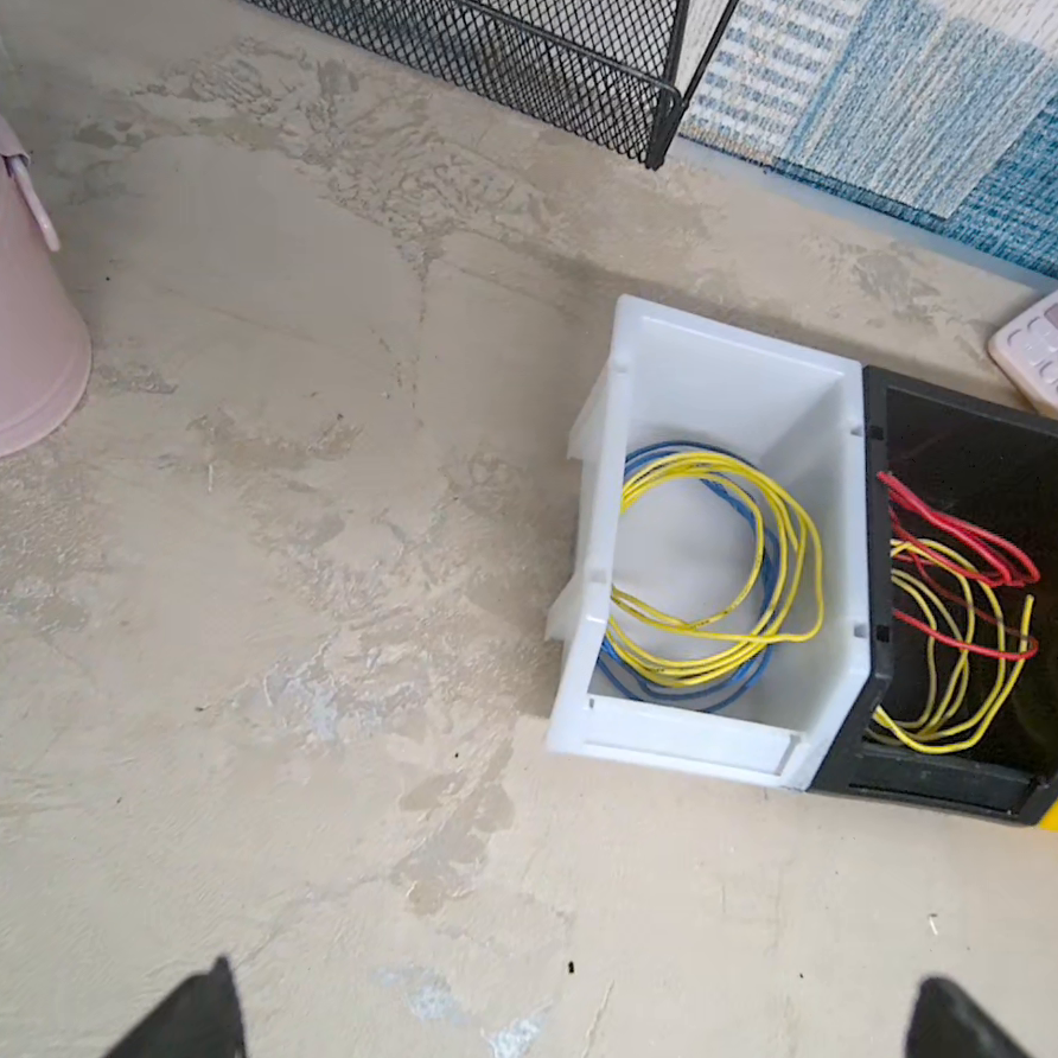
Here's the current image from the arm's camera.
Is more or less of the white bin at 701,380 found on the photo's right half than on its left half?
Answer: more
To reach the white bin at 701,380 from the image centre, should the gripper move away from or towards the image's right edge?
Answer: towards
